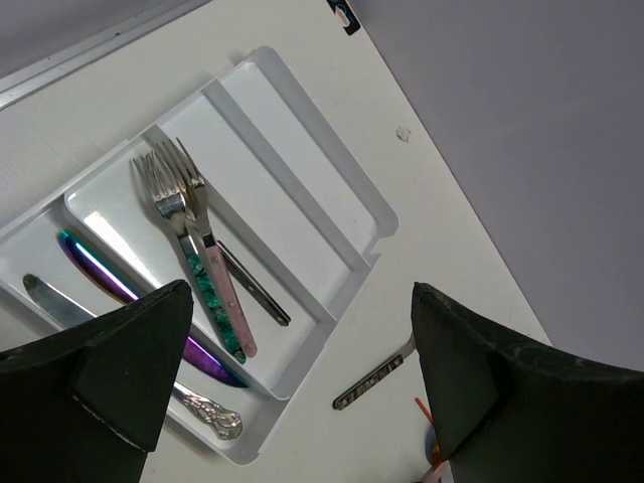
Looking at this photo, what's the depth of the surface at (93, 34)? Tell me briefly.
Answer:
Somewhere near 35.0 centimeters.
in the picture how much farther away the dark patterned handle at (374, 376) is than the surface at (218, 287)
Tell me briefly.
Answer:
by 11.4 centimeters
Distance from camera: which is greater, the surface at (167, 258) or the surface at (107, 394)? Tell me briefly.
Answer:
The surface at (167, 258) is the farther one.
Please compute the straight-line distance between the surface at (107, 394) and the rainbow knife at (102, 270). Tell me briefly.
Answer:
26.3 centimeters or so.
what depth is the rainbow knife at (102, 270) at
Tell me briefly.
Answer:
The depth is 32.1 centimeters.
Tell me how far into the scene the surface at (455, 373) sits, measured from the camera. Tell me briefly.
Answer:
Depth: 10.0 centimeters.
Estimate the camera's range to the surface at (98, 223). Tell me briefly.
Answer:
That's 32.8 centimeters.
